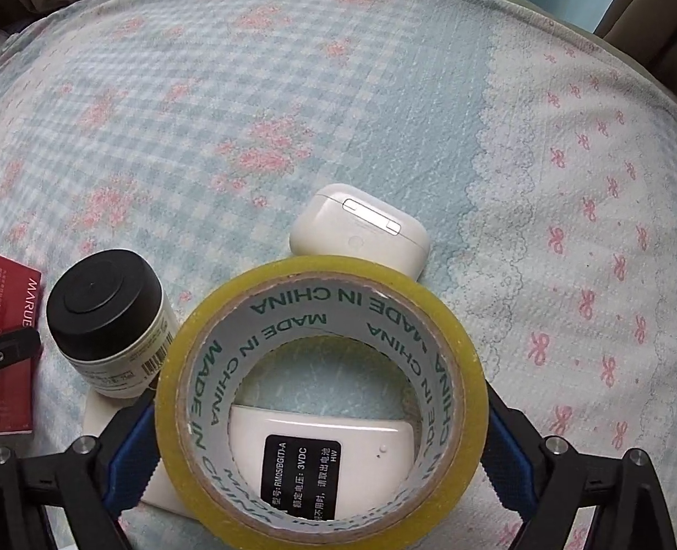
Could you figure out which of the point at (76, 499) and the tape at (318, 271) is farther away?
The tape at (318, 271)

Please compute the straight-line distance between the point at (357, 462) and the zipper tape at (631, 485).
The camera can't see the zipper tape from here.

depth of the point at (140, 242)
6 in

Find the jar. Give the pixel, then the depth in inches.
(109, 317), 4 in

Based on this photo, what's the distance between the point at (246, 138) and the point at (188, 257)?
3 in

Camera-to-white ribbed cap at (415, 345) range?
I can't spot any white ribbed cap.

